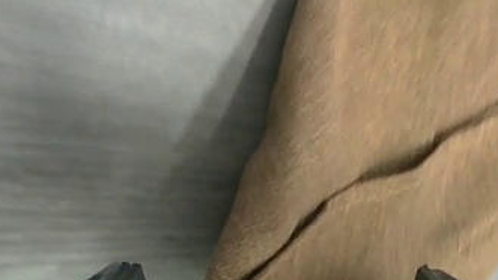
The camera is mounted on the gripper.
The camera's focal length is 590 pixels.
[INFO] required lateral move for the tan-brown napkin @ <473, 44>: right
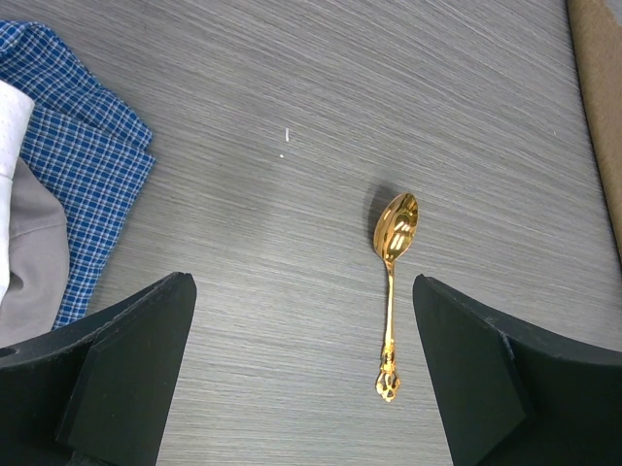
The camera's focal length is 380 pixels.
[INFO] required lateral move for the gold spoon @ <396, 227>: right
